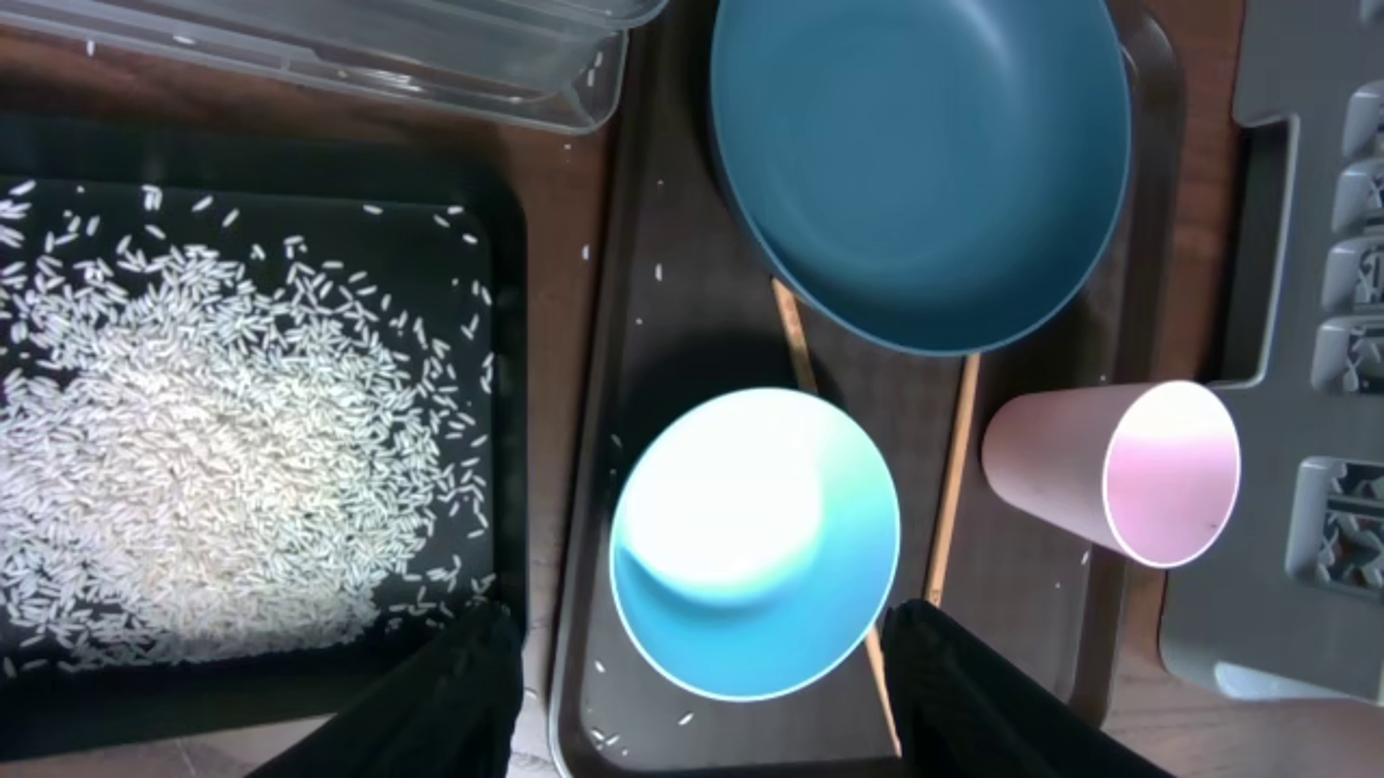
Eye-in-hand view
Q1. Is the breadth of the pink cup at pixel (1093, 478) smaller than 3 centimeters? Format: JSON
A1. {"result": false}

